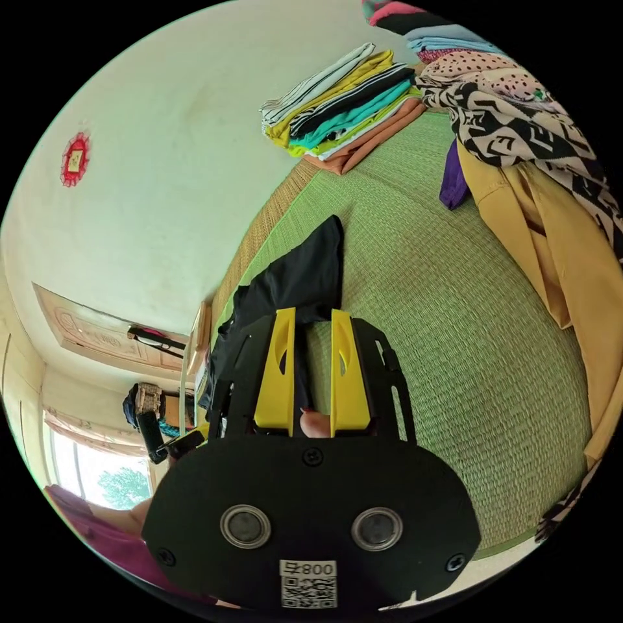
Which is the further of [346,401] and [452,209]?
[452,209]

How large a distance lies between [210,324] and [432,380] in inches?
47.03

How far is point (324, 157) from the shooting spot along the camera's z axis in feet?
1.046

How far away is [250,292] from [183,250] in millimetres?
662

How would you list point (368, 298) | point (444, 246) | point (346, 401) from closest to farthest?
point (346, 401), point (444, 246), point (368, 298)

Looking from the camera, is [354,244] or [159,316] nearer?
[354,244]

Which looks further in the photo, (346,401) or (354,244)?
(354,244)

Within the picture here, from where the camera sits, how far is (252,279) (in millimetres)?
591

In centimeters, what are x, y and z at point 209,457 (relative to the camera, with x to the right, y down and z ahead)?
(-3.2, 4.3, 4.0)

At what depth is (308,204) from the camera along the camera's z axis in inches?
17.66

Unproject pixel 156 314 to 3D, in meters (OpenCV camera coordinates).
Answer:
(-1.249, -0.012, 1.102)

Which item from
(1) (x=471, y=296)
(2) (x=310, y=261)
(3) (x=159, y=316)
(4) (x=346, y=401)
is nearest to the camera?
(4) (x=346, y=401)

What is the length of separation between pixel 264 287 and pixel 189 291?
89.4cm

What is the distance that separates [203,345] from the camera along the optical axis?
0.919 m

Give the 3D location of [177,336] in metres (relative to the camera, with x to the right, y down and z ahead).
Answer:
(-1.237, 0.185, 1.353)

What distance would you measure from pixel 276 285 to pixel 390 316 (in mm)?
312

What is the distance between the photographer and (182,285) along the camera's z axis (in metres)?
1.002

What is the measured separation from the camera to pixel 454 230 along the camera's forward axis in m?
0.159

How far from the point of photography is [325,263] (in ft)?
1.077

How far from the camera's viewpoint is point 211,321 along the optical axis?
3.421 feet

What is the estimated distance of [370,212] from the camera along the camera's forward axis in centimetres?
26.7

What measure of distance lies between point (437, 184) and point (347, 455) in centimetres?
31.3

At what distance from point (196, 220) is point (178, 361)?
1797 millimetres
